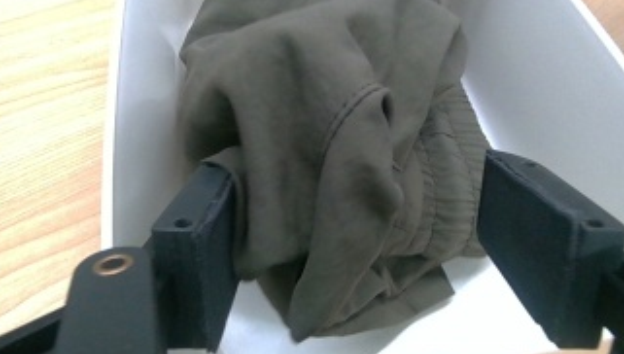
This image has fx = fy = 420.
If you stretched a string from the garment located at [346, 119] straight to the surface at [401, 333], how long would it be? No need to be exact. ~15 centimeters
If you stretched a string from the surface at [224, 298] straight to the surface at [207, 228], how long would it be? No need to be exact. ~2 centimeters
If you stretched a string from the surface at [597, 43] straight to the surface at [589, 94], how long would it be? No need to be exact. ~2 centimeters
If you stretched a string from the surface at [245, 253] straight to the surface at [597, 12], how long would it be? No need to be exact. ~39 centimeters
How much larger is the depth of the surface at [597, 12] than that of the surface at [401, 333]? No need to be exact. ~13 centimeters
